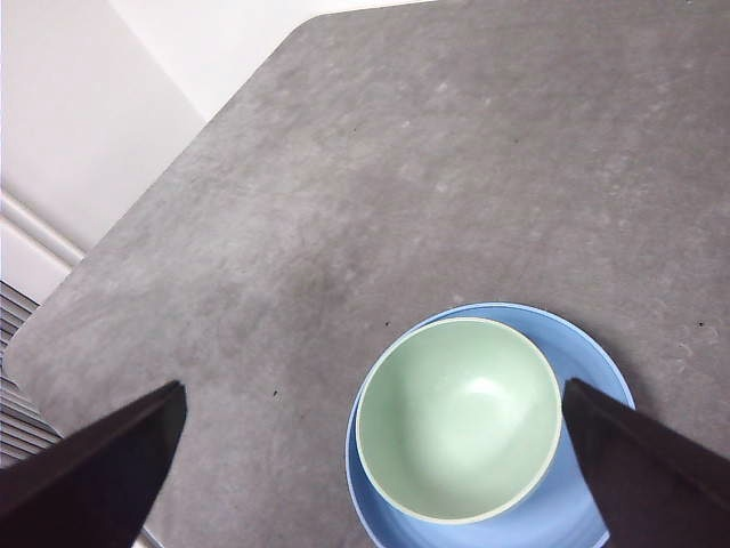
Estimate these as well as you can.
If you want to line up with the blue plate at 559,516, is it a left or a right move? right
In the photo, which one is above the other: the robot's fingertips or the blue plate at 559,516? the robot's fingertips
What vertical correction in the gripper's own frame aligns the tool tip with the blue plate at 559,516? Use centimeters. down: 18.5 cm
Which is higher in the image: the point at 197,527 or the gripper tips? the gripper tips
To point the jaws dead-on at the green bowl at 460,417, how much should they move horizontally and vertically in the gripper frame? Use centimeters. right: 6.4 cm, down: 16.7 cm
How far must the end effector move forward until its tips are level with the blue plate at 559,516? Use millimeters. ~140 mm
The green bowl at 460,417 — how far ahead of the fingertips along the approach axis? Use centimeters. ~21.4 cm
